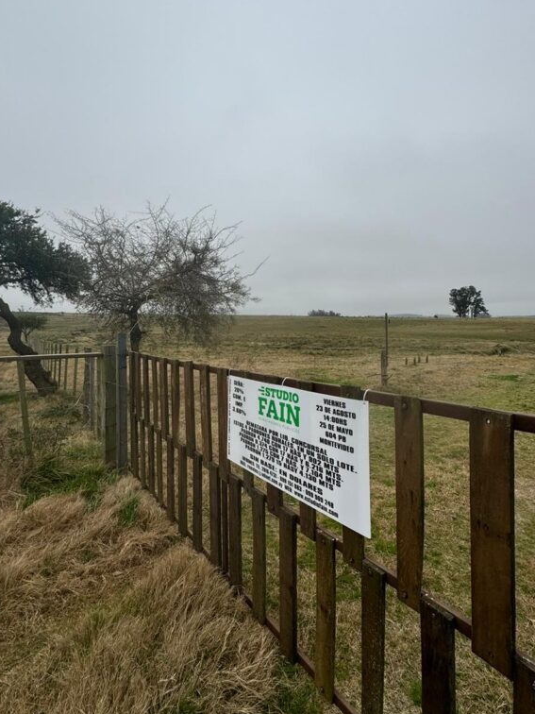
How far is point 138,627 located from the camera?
2.36m

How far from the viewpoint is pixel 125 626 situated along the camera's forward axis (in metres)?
2.39

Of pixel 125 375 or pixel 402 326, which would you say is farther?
pixel 402 326

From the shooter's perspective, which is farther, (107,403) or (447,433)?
(447,433)

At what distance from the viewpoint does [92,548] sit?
11.1ft

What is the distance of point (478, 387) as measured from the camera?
455 inches

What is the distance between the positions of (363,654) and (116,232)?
9077mm

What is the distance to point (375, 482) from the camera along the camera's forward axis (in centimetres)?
516

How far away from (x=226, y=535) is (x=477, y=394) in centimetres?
942

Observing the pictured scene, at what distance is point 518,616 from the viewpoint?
2782 mm

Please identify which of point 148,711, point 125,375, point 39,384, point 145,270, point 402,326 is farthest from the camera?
point 402,326

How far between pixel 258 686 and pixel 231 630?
0.33 meters

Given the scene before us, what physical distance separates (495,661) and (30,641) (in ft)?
8.10

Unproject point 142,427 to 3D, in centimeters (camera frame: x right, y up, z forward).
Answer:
(-130, -72, 443)

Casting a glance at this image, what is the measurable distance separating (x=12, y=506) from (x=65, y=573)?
1371mm

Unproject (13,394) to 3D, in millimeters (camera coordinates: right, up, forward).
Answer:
(-6387, -897, 10712)

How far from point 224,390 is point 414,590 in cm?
158

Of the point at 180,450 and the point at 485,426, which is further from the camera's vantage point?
the point at 180,450

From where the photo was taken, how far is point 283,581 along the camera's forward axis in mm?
2334

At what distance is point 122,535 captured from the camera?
357 cm

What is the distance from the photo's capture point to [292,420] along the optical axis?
215cm

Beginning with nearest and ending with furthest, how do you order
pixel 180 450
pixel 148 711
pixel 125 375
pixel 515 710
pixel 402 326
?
pixel 515 710 < pixel 148 711 < pixel 180 450 < pixel 125 375 < pixel 402 326

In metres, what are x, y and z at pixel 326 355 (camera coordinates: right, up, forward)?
(3.09, 0.14, 21.61)
